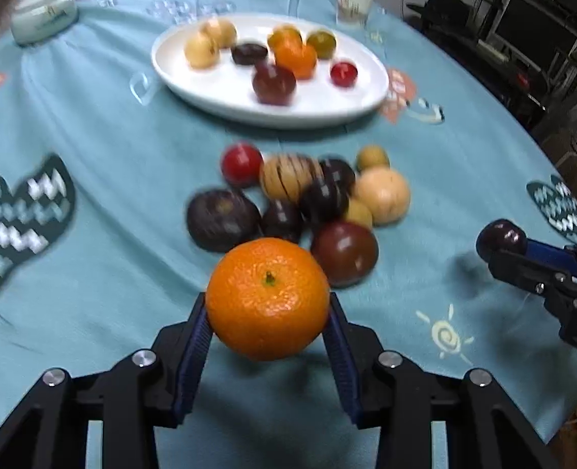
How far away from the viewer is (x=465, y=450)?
0.052m

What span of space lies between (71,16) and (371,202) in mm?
601

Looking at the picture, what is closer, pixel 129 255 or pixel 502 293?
pixel 129 255

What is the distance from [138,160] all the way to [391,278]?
0.206 meters

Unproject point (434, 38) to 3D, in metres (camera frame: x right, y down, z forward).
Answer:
(0.632, -0.807, 1.020)

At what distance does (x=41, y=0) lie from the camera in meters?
0.289

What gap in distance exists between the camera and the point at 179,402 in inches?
2.67

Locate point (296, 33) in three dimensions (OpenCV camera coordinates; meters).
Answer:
(0.014, -0.244, 0.325)

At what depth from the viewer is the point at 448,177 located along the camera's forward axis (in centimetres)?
26.8

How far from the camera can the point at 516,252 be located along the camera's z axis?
15.6cm

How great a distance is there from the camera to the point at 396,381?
2.80 inches

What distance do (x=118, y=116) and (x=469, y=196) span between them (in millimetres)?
338

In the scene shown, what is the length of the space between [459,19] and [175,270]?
1.410 metres

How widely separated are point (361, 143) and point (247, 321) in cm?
22.2

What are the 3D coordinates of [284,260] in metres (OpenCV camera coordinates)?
(-0.001, 0.009, 0.105)

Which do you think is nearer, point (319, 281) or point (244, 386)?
point (319, 281)

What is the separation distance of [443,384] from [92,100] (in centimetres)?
35.1

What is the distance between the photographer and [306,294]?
0.335 ft

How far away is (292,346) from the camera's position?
0.102 m

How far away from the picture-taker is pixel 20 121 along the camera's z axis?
222mm

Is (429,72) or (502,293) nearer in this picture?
(502,293)

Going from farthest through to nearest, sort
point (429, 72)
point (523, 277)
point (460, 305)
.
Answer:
point (429, 72)
point (460, 305)
point (523, 277)

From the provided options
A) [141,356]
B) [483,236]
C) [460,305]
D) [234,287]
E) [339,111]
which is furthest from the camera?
[339,111]
